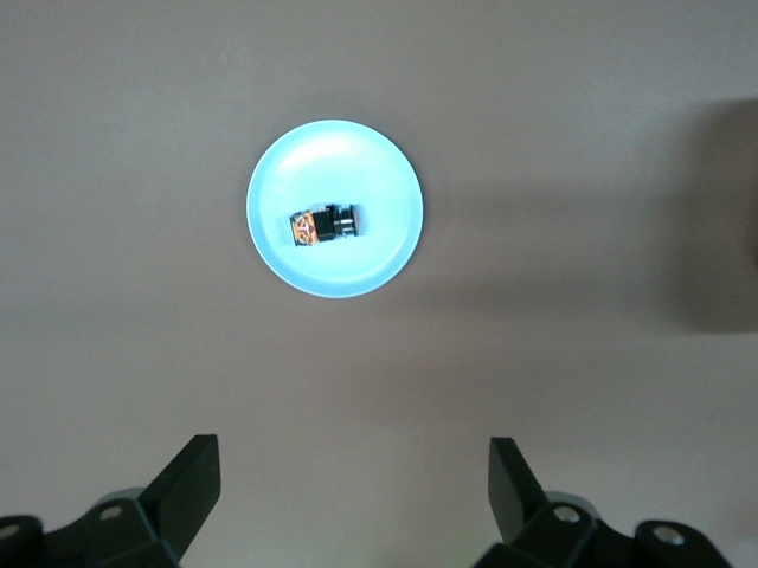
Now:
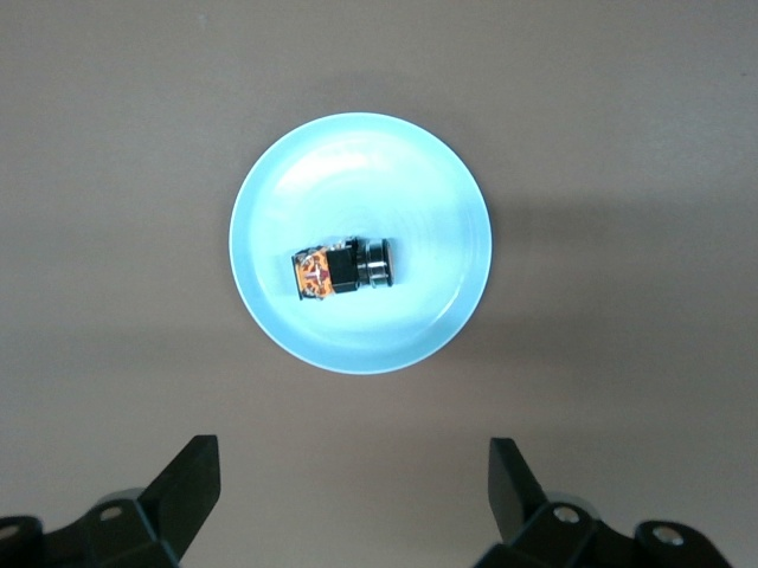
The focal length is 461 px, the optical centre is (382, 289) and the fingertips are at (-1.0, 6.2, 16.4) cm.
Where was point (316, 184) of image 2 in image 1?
[305, 167]
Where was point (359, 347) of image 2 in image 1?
[337, 279]
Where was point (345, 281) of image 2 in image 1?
[326, 232]
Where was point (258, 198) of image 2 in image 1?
[265, 178]
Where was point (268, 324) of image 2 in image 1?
[274, 266]
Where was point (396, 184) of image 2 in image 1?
[359, 167]
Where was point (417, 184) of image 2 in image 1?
[373, 167]
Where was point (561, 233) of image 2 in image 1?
[472, 202]
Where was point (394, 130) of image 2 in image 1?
[357, 131]
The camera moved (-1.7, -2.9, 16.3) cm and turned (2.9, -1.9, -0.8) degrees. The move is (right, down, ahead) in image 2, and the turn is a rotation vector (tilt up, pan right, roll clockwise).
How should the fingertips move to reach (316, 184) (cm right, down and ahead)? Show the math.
In image 1: (305, 167)
Lens distortion: small
Without the rotation = (305, 167) rotated by (-2.9, 1.9, 0.8) degrees = (323, 191)
Disparity in x = 323 − 316 = 7 px, too small to triangulate
Estimated depth ≈ 32.7 cm
Right of the camera = (x − centre x) × depth / focal length = (316 − 382) × 32.7 / 461 = -4.7 cm
Down from the camera = (y − centre y) × depth / focal length = (184 − 289) × 32.7 / 461 = -7.4 cm
Offset = (right, down, depth) − fingertips = (-4.7, -7.4, 32.7) − (-1.0, 6.2, 16.4) = (-3.7, -13.6, 16.3) cm
Would the fingertips close on that exact spot? no
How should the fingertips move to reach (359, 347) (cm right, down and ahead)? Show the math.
In image 1: (337, 279)
Lens distortion: small
Without the rotation = (337, 279) rotated by (-2.9, 1.9, 0.8) degrees = (352, 302)
Disparity in y = 302 − 347 = -45 px
Pixels from centre = 302 − 289 = 13 px
Depth = (focal length × move down − pixels from centre × move ahead) / disparity = (461 × (-2.9) − 13 × 16.3) / (-45) = (-1336.9 − 211.9) / (-45) = -1548.8 / (-45) = 34.4 cm
Right of the camera = (x − centre x) × depth / focal length = (359 − 382) × 34.4 / 461 = -1.7 cm
Down from the camera = (y − centre y) × depth / focal length = (347 − 289) × 34.4 / 461 = 4.3 cm
Offset = (right, down, depth) − fingertips = (-1.7, 4.3, 34.4) − (-1.0, 6.2, 16.4) = (-0.7, -1.9, 18.0) cm
Would the fingertips close on that exact spot? no
